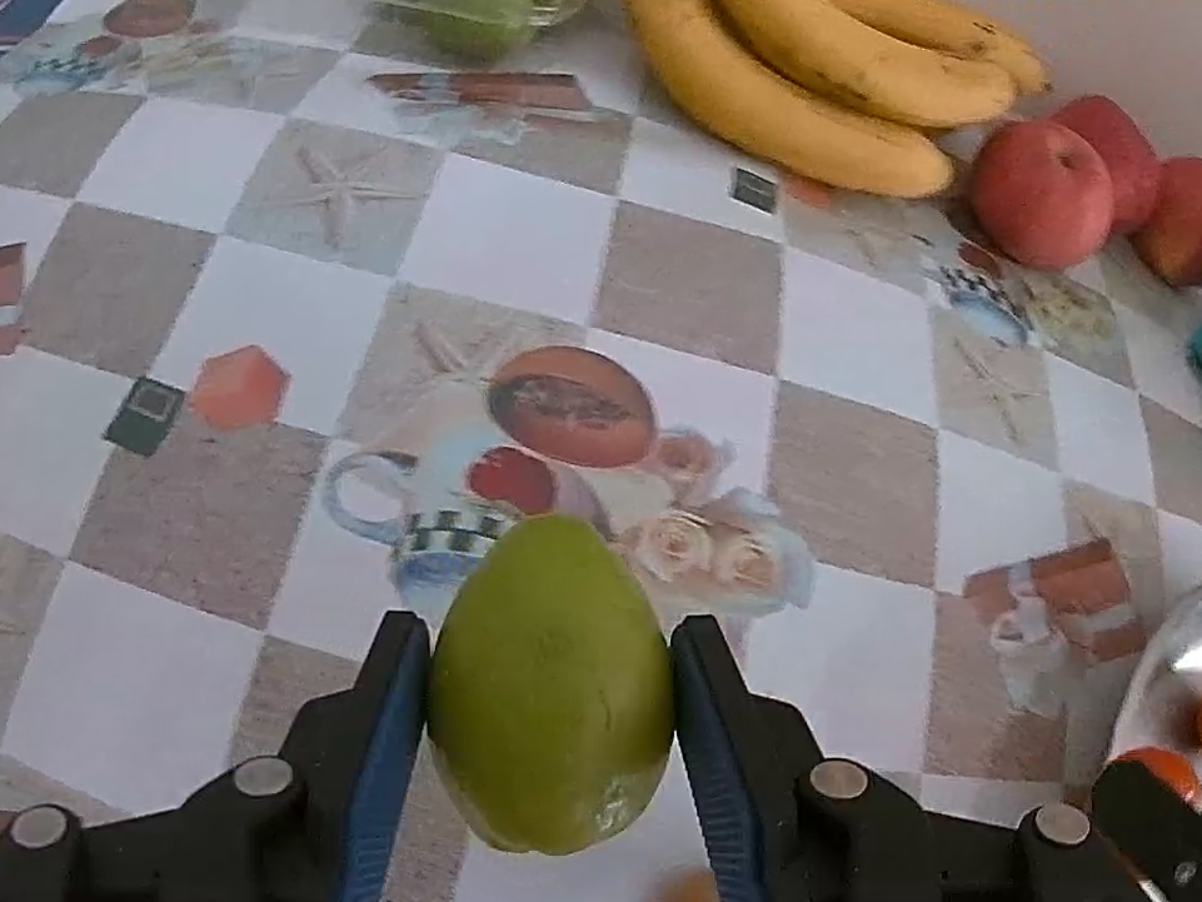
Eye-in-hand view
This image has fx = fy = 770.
Q1. If I want to set a napkin beside the orange at (x=1162, y=761) on the side away from the green pear at (x=550, y=676), which side of the orange at (x=1162, y=761) is that in the image, left or right?
A1. right

Q2. From the camera's view, can you rule out the orange at (x=1162, y=761) being to the right of the green pear at (x=550, y=676)?
A2. no

